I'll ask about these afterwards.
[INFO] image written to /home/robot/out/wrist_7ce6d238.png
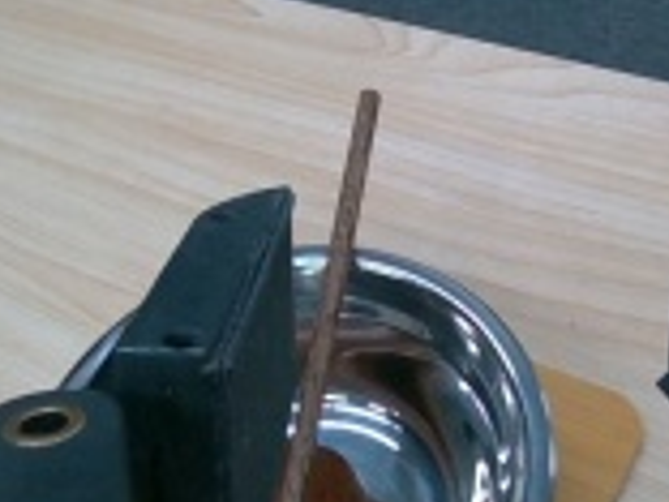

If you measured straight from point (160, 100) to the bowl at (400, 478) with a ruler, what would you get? 225 mm.
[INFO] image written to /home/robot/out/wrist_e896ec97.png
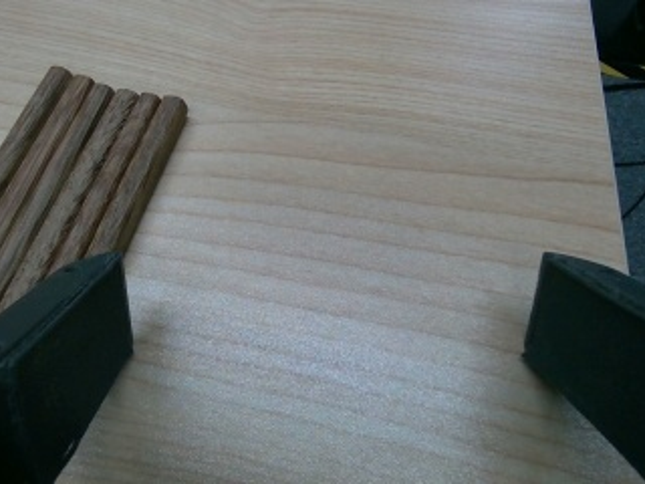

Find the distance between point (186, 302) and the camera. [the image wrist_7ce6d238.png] 80 mm.
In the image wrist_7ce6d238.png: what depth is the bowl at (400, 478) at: 267 mm.
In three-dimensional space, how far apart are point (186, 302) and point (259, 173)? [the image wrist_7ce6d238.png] 302 mm.
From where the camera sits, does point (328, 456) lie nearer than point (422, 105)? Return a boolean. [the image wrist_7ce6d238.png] True
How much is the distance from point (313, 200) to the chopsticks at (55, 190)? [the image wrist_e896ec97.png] 66 mm.
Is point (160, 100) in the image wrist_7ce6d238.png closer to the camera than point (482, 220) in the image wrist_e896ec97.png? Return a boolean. False
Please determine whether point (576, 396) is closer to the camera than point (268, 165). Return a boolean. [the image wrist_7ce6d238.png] True
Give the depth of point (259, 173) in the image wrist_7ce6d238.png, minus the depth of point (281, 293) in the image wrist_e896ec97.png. 275 mm.
